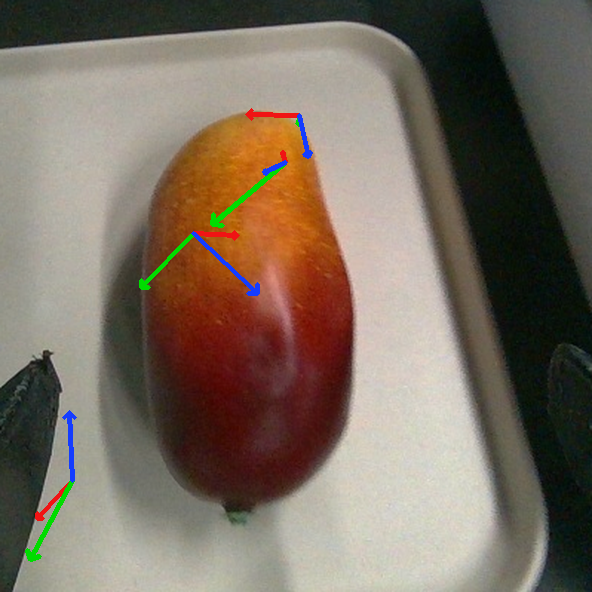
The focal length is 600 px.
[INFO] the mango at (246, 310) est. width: 2.1 inches
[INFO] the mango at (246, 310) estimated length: 4.4 inches
